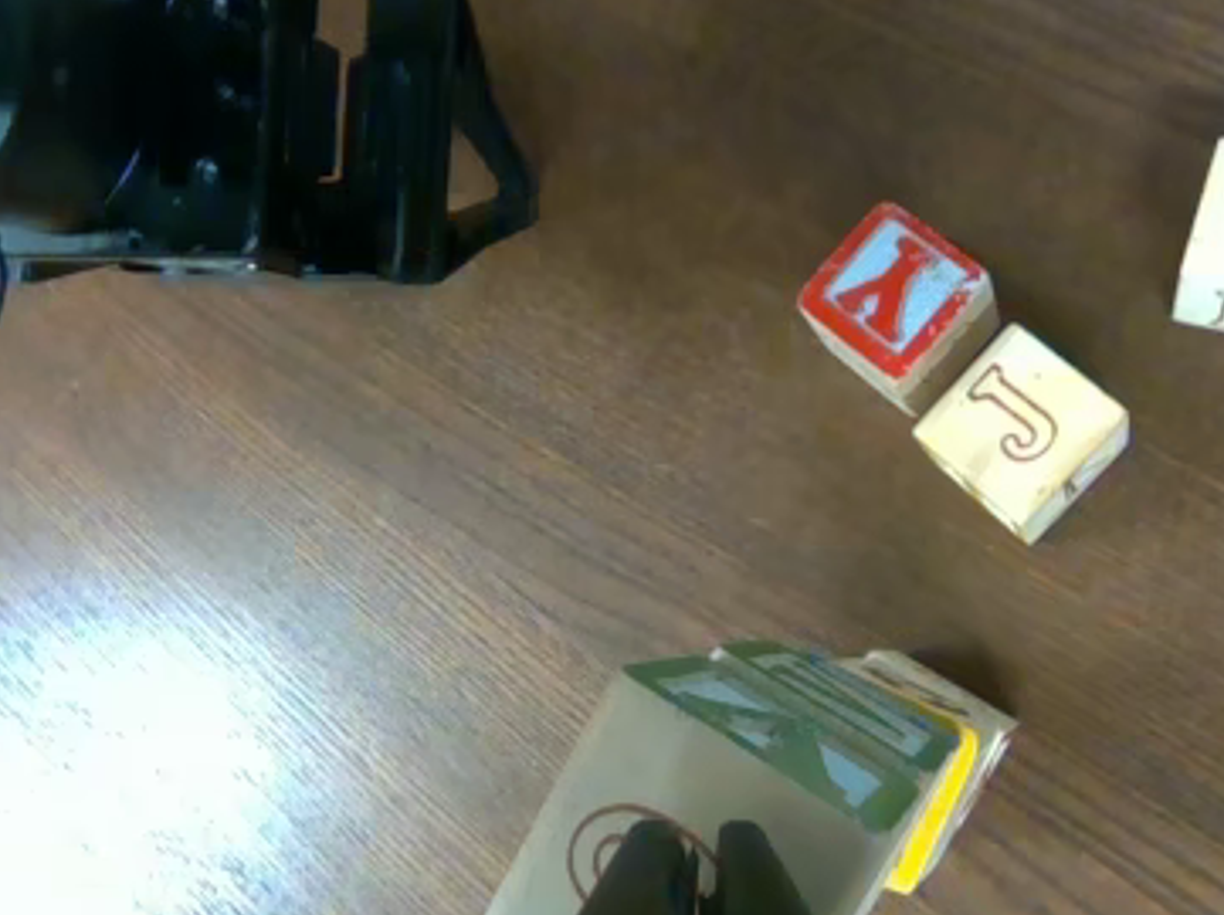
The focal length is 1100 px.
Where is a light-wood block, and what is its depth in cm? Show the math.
Pixel: (1022, 432)
Edges: (964, 377), (1085, 486)
Size in pixels = sqrt((1085 - 964)^2 + (486 - 377)^2) = 163 px
True size: about 3.2 cm
Depth = focal length * true size / size in pixels = 1100 * 3.2 / 163 = 21.6 cm
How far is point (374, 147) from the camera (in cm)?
22.5
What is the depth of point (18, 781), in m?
0.323
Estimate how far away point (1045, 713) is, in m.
0.234
